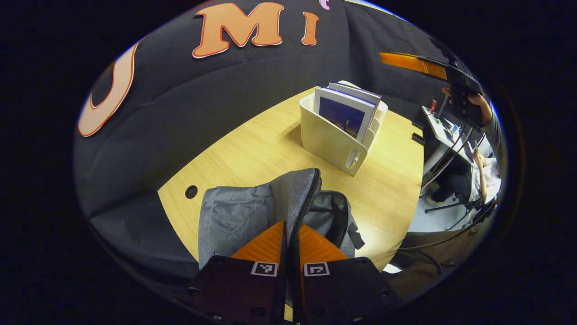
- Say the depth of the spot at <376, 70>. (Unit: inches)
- Approx. 30.5 inches.
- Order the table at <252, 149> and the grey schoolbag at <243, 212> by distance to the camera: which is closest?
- The grey schoolbag.
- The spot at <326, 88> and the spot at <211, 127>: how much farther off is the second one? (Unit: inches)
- Approx. 6.5 inches.
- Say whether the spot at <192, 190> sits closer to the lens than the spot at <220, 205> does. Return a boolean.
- False
